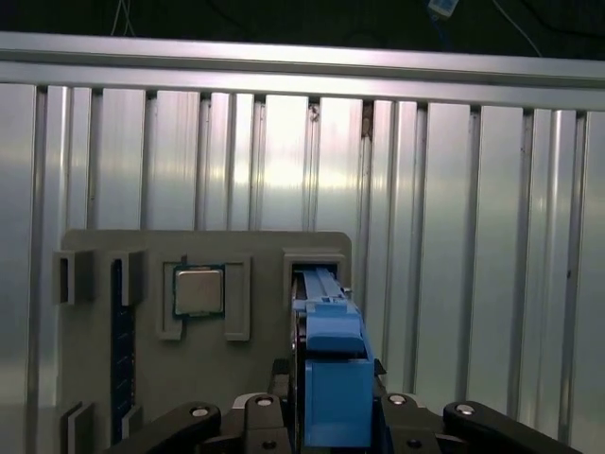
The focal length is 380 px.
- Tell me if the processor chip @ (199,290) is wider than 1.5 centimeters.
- Yes
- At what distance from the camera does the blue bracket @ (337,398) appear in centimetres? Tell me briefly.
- Its depth is about 11.5 centimeters.
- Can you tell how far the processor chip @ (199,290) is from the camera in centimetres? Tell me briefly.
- I'd estimate 25.7 centimeters.
